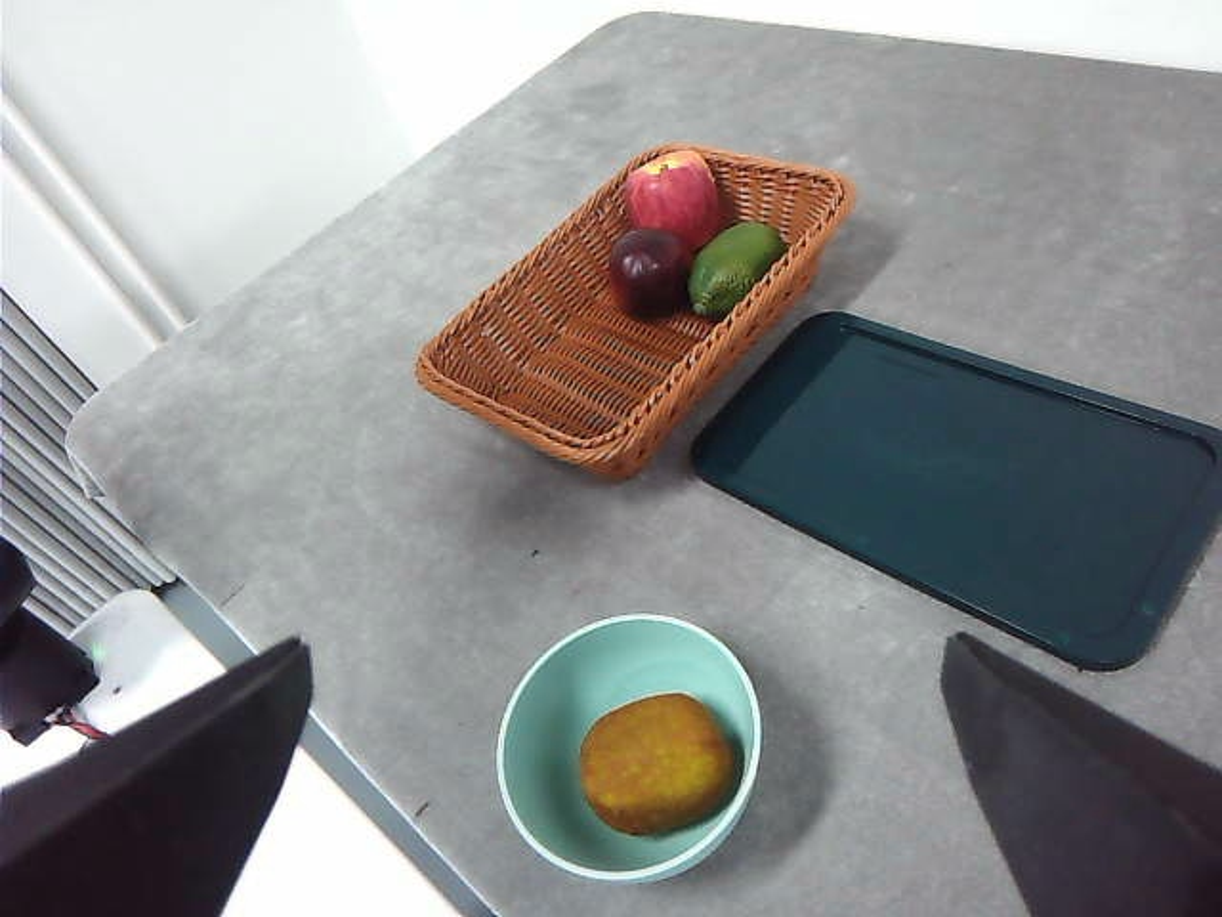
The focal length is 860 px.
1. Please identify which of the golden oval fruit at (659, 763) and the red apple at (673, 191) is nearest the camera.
The golden oval fruit, I think.
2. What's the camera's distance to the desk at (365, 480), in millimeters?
613 millimeters or so.
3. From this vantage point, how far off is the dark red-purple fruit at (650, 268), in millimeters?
The depth is 587 millimeters.
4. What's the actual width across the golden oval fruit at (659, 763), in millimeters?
That'd be about 70 millimeters.
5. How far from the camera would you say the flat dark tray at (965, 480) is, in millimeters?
483 millimeters or so.
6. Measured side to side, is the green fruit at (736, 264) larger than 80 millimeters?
no
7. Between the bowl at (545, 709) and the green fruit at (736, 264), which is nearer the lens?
The bowl is closer to the camera.
